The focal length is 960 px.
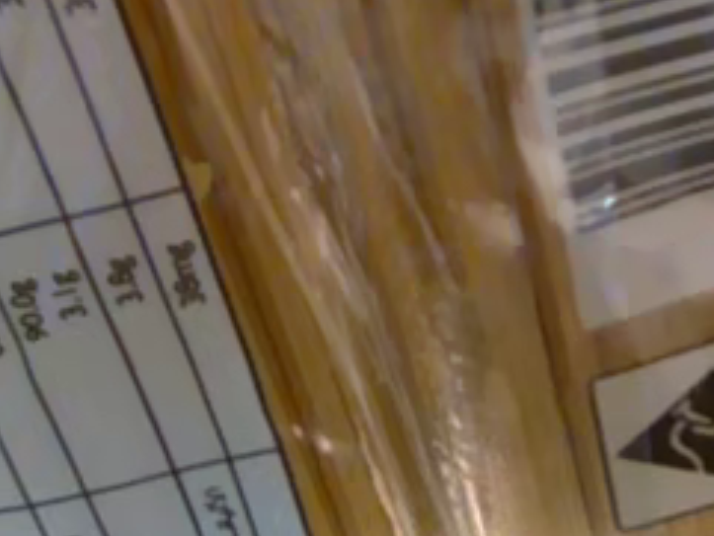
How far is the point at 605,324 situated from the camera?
5.2 centimetres

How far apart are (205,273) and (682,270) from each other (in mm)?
26

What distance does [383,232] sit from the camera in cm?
5.0

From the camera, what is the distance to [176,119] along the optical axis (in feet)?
0.158

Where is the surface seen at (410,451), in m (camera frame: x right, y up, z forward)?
(0.003, -0.010, 0.055)

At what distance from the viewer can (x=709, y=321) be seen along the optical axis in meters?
0.052

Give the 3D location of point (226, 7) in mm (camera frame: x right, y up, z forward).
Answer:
(-6, 12, 46)

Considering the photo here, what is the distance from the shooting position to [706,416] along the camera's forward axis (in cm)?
5.4

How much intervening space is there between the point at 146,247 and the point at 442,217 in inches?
0.61

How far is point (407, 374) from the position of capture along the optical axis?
0.053m

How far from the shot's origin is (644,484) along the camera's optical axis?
5.6 centimetres

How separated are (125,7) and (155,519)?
0.030 metres

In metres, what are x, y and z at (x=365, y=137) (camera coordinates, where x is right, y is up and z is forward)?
(0.001, 0.006, 0.048)

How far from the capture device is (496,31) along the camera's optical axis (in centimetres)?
4.5

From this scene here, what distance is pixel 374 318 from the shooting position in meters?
0.052

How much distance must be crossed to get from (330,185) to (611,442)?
0.073ft

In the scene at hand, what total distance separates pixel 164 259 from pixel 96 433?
12 millimetres
